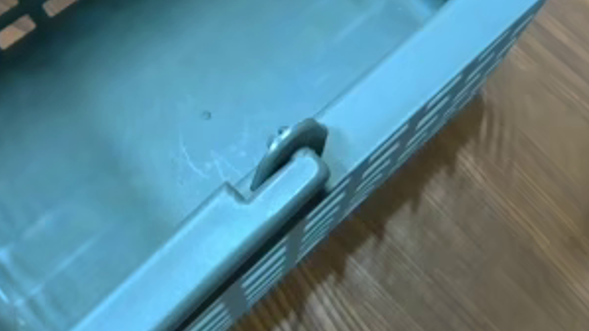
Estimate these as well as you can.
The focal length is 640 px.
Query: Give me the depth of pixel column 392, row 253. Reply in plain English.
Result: Relative to the camera, pixel column 392, row 253 sits at a depth of 42.0 centimeters.
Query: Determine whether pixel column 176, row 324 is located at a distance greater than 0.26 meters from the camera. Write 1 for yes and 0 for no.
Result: 0
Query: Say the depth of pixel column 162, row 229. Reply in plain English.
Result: Looking through the camera, pixel column 162, row 229 is about 40.4 centimeters away.
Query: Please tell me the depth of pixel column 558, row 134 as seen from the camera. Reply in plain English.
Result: Pixel column 558, row 134 is at a depth of 45.1 centimeters.
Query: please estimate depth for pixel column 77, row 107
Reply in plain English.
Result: Pixel column 77, row 107 appears at a camera distance of 43.3 centimeters.
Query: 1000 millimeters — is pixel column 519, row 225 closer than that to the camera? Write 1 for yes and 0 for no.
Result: 1
